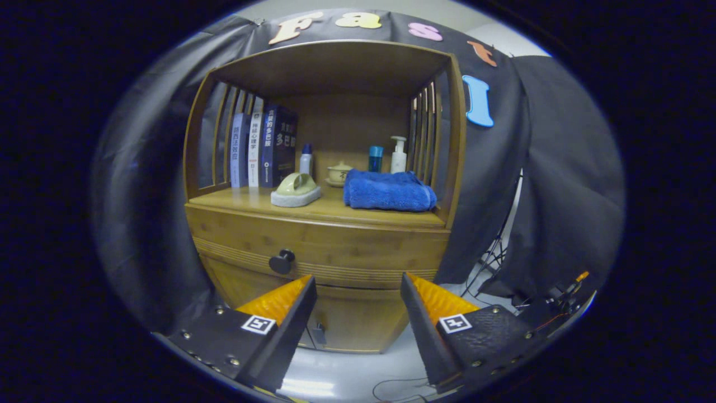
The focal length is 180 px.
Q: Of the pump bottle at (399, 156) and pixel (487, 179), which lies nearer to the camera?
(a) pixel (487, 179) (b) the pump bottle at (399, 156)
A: b
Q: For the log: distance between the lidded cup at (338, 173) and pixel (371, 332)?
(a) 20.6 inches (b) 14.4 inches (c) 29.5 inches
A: a
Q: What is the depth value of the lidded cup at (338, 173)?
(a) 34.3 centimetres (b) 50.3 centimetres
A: b
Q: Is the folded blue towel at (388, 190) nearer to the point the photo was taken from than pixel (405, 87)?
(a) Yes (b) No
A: a
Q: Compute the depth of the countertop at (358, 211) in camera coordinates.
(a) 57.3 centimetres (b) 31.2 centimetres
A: b
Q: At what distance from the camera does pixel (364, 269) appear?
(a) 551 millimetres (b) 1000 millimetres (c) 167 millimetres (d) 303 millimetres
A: d
